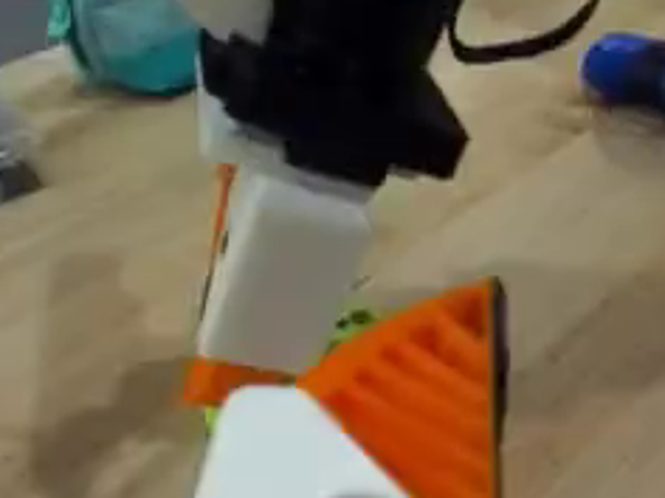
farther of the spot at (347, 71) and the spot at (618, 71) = The spot at (618, 71)
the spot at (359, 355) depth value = 184 millimeters
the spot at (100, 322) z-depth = 463 millimeters
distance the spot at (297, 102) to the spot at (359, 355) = 106 millimeters
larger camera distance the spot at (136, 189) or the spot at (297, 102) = The spot at (136, 189)
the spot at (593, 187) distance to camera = 525 millimeters
